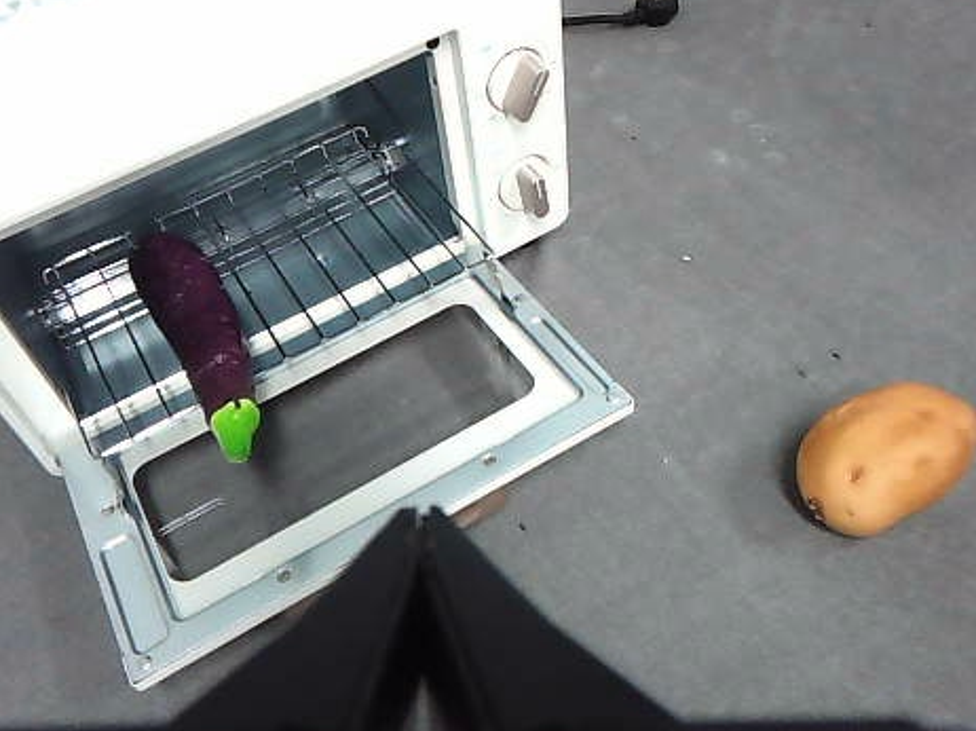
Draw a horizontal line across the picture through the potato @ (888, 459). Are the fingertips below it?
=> Yes.
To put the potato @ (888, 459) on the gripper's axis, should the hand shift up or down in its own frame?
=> Move the gripper down.
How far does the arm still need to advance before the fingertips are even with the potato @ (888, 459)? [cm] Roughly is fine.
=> That'd be 31 centimetres.
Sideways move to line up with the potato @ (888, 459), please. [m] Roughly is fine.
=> Approximately 0.22 metres to the right.
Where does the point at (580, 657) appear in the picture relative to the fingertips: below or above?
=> The point at (580, 657) appears below the fingertips in the picture.
